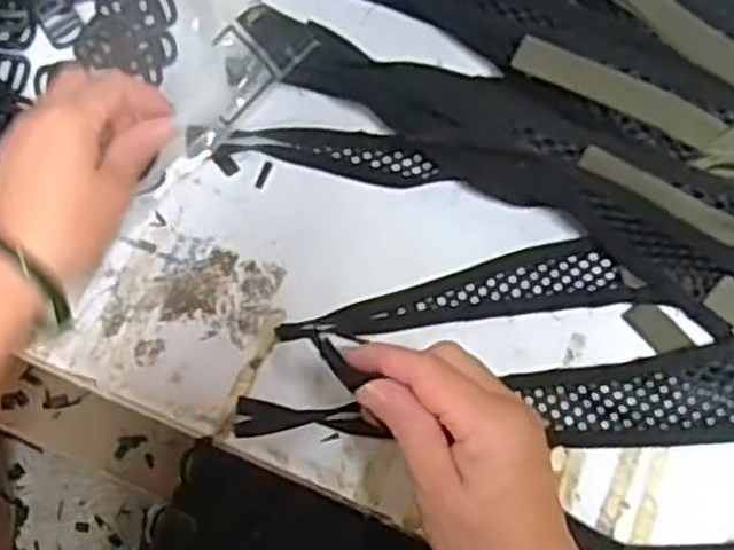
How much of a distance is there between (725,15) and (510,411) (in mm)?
379

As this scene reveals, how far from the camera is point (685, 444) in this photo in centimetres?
51.3

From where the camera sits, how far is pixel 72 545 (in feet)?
3.657

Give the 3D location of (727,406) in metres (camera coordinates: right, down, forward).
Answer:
(0.196, 0.075, 0.520)

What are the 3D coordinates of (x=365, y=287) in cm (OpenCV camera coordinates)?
(-0.4, 0.8, 52.3)

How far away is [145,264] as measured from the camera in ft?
1.660

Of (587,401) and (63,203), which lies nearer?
(63,203)

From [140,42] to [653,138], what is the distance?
1.046 ft

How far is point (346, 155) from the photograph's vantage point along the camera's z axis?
1.813 feet

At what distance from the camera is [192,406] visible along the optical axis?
0.477 metres

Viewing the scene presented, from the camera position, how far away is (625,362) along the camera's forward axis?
20.77 inches

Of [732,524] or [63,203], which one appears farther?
[732,524]

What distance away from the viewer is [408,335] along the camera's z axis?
517mm

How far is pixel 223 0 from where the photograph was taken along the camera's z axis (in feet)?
1.785

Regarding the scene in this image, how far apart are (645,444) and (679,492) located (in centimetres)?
3.0

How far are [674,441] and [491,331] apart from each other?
0.115 m

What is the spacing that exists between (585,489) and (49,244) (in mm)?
317

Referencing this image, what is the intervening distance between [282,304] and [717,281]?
0.814 ft

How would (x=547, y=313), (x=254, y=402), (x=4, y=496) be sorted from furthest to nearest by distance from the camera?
(x=4, y=496), (x=547, y=313), (x=254, y=402)

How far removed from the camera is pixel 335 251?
0.529 metres

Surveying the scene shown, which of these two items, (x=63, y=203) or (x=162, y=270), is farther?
(x=162, y=270)

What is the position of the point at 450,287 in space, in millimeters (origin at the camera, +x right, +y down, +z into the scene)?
(46, 8, 531)

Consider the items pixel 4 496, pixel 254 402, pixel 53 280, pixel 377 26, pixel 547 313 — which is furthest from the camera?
pixel 4 496
